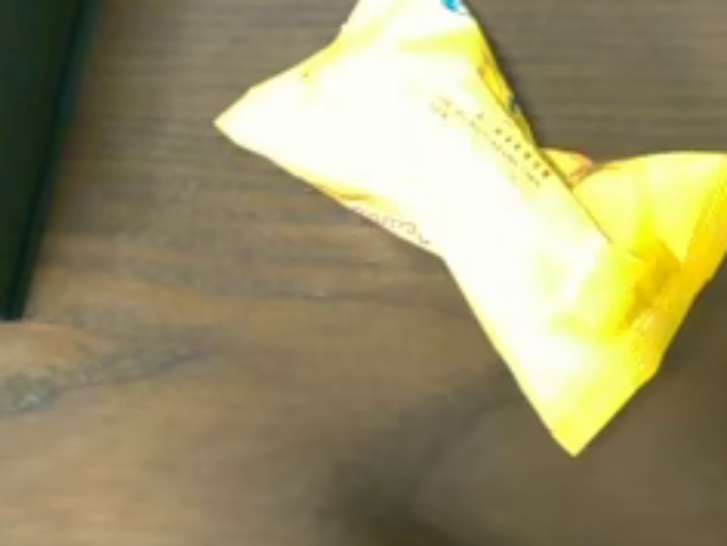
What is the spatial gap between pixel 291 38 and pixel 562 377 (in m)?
0.121

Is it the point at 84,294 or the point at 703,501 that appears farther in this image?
the point at 84,294

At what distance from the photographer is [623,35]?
25.9cm

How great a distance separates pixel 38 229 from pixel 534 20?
0.134 m

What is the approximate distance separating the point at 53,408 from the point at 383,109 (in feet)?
0.315

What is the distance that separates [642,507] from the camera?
20.1cm

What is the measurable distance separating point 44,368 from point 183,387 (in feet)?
0.104

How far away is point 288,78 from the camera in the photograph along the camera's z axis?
241mm

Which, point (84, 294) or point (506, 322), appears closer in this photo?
point (506, 322)

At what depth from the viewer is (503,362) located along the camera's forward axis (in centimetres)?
21.7

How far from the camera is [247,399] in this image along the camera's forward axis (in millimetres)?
216

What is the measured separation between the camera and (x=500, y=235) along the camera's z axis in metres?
0.194

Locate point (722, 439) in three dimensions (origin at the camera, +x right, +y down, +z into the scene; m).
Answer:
(0.076, 0.035, 0.207)

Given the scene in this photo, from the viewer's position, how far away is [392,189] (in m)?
0.214

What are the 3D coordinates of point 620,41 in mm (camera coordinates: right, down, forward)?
(65, -58, 258)

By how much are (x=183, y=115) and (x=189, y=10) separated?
0.109ft

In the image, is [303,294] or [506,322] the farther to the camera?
[303,294]

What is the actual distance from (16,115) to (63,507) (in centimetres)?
8.8

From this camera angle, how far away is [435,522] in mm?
202

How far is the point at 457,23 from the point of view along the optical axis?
22.7cm

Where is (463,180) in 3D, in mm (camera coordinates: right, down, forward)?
(20, -18, 201)
